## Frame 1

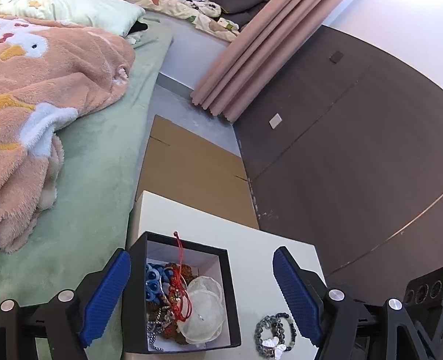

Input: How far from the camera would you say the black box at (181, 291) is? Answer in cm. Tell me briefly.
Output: The black box at (181, 291) sits 20.4 cm from the camera.
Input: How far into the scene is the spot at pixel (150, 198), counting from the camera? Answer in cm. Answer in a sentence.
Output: From the viewpoint of this photo, the spot at pixel (150, 198) is 30.7 cm away.
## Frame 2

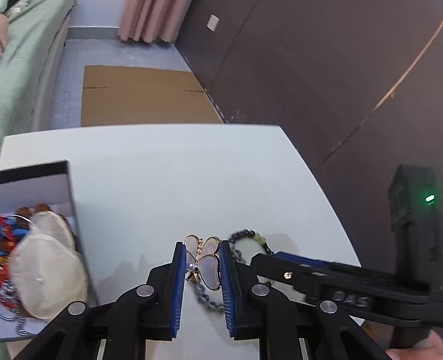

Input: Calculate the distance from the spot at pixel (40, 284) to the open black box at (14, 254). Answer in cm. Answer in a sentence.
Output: The segment joining the spot at pixel (40, 284) and the open black box at (14, 254) has a length of 3.0 cm.
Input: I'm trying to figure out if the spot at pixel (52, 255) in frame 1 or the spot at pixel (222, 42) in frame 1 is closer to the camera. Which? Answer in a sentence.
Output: Looking at the spot at pixel (52, 255) in frame 1 and the spot at pixel (222, 42) in frame 1, what sits nearer the lens is the spot at pixel (52, 255) in frame 1.
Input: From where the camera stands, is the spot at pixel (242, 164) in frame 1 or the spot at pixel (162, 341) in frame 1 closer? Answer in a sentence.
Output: Checking the spot at pixel (242, 164) in frame 1 against the spot at pixel (162, 341) in frame 1, the one with less depth is the spot at pixel (162, 341) in frame 1.
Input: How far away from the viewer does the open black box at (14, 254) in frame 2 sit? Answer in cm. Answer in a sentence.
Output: The estimated depth of the open black box at (14, 254) in frame 2 from the camera is 9.5 cm.
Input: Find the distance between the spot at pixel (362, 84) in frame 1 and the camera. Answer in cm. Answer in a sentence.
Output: The spot at pixel (362, 84) in frame 1 has a depth from the camera of 94.2 cm.
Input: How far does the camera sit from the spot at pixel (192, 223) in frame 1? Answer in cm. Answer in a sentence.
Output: The spot at pixel (192, 223) in frame 1 lies at roughly 33.2 cm from the camera.
